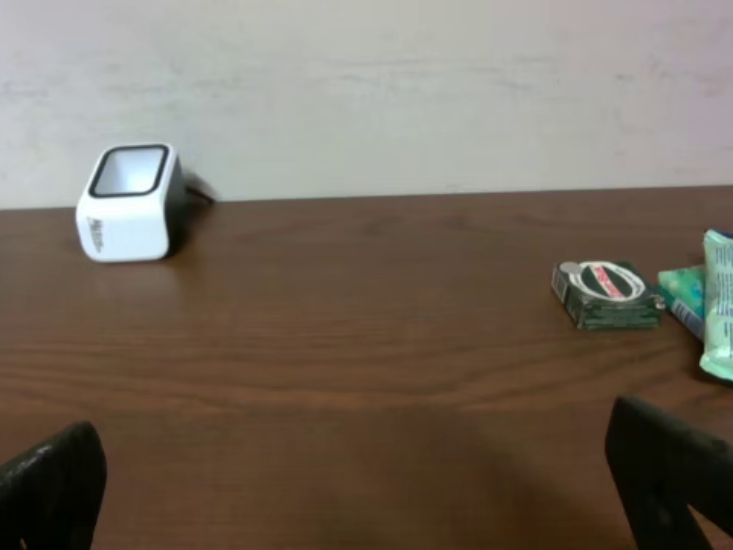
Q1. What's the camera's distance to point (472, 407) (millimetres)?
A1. 323

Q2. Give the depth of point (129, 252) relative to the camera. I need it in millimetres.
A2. 488

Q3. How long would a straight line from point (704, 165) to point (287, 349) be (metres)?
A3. 0.540

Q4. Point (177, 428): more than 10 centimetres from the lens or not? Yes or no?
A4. Yes.

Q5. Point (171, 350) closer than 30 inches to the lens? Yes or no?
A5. Yes.

